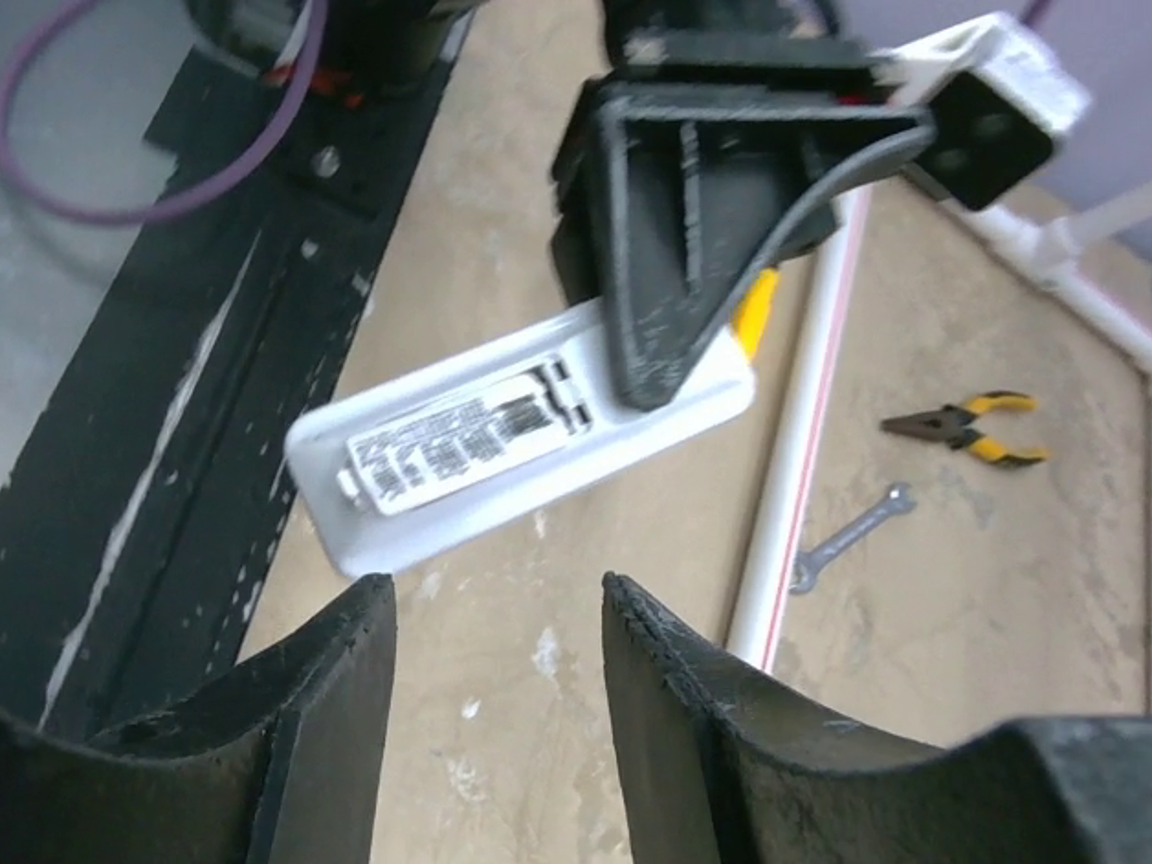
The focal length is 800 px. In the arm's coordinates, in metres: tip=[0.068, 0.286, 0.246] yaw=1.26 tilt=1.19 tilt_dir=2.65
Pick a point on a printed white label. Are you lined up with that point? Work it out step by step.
Printed white label: at (492, 426)
Going straight down, the gripper lands at: (284, 671)
Offset right in the image ≈ 0.018 m
Offset up in the image ≈ 0.051 m
Image right, in the arm's axes = (cos(yaw), sin(yaw)) = (cos(1.26), sin(1.26)) = (0.306, 0.952)
Image up, in the arm's axes = (-sin(yaw), cos(yaw)) = (-0.952, 0.306)
Move = offset right × image right + offset up × image up = 0.018 × (0.306, 0.952) + 0.051 × (-0.952, 0.306) = (-0.043, 0.033) m
Goal = tip + move = (0.068, 0.286) + (-0.043, 0.033) = (0.025, 0.319) m
Length of the move = √((-0.043)² + 0.033²) = 0.054 m
Lined up (within 0.02 m)? 0.054 ≥ 0.02, so no
